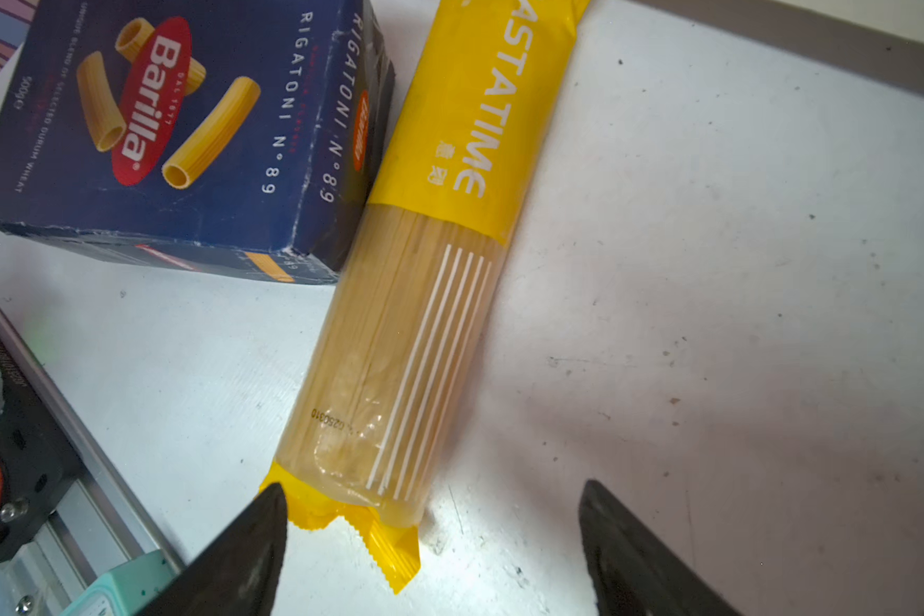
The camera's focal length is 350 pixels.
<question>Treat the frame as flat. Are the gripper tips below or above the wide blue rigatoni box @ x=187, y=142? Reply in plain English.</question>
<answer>In the frame, the gripper tips are below the wide blue rigatoni box @ x=187, y=142.</answer>
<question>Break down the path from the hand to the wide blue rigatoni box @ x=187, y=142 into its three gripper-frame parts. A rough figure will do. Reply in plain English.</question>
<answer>4 in left, 3 in up and 5 in forward to get there.</answer>
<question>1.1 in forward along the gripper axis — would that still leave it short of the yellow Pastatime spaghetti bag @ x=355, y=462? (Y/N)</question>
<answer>Y.</answer>
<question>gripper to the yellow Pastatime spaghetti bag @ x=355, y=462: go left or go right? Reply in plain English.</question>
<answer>Left for the yellow Pastatime spaghetti bag @ x=355, y=462.</answer>
